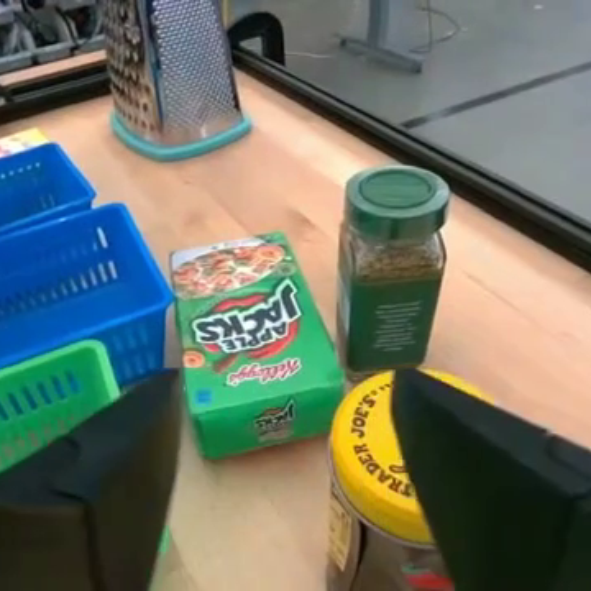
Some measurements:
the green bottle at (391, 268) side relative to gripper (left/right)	right
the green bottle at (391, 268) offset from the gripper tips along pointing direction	0.13 m
